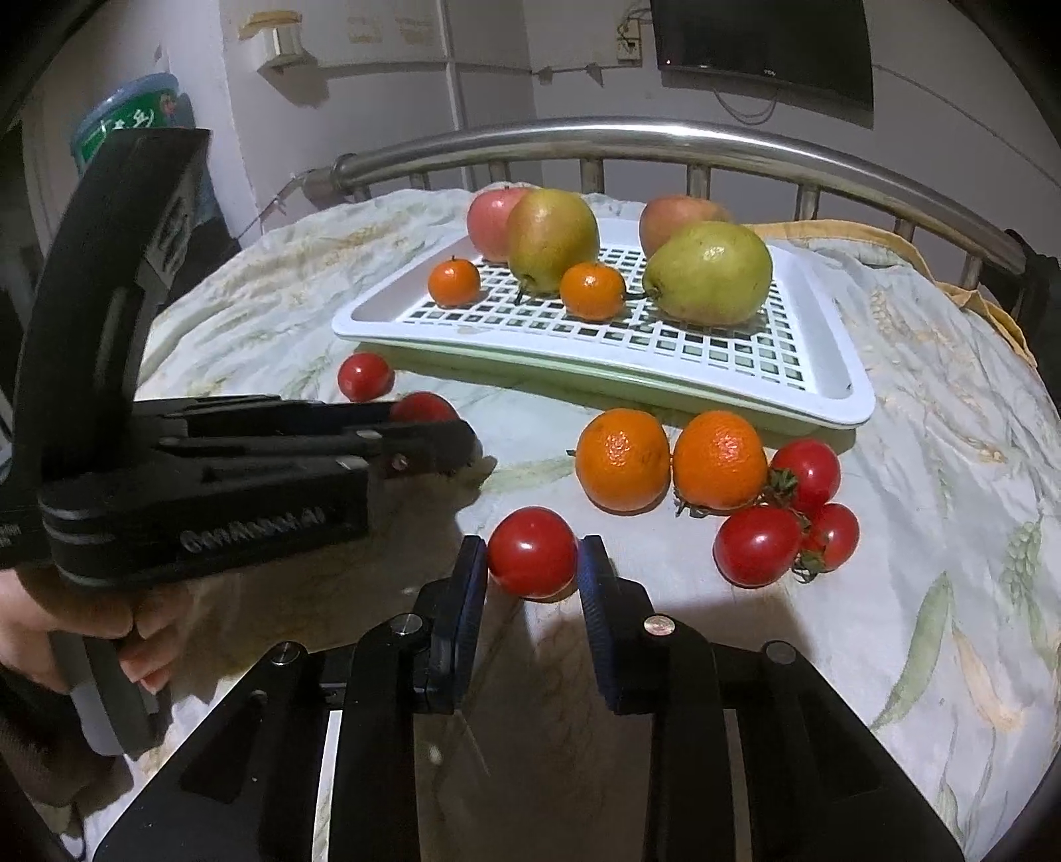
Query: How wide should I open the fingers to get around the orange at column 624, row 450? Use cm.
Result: 3.5 centimeters.
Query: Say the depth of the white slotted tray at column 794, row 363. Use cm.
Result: 20.5 centimeters.
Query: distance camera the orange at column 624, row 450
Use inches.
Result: 5.6 inches.
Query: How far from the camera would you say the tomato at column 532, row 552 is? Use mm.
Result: 117 millimeters.
